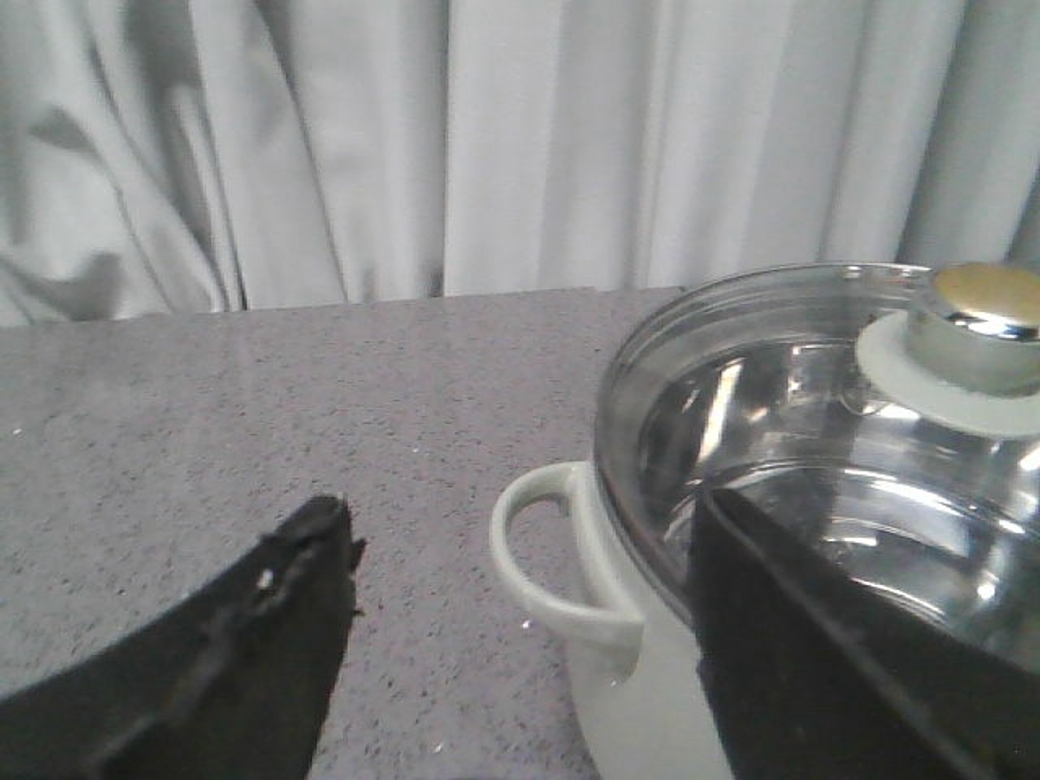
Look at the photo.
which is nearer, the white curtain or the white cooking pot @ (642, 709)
the white cooking pot
